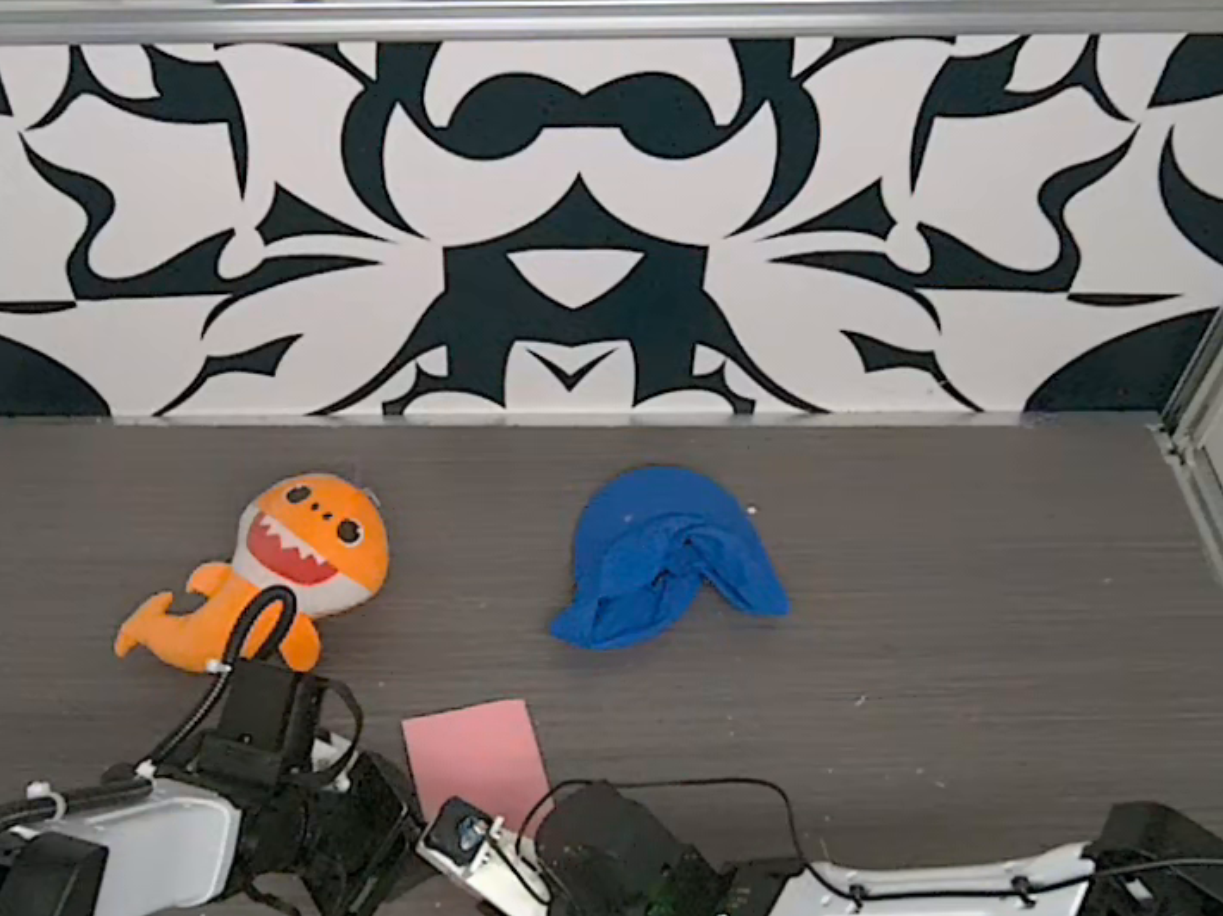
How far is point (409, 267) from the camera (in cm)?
116.0
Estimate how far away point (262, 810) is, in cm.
73.6
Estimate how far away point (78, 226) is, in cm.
112.9
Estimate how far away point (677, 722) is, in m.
1.05
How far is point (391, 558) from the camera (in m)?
1.09
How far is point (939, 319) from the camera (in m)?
1.22
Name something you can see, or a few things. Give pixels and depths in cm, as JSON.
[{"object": "blue cloth cap", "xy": [645, 546], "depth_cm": 106.5}]
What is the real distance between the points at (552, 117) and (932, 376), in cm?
46.9
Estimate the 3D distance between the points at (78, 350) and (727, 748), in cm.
69.3
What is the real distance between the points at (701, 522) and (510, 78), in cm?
38.4
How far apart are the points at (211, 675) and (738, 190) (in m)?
0.62
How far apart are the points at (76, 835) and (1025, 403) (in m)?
1.06
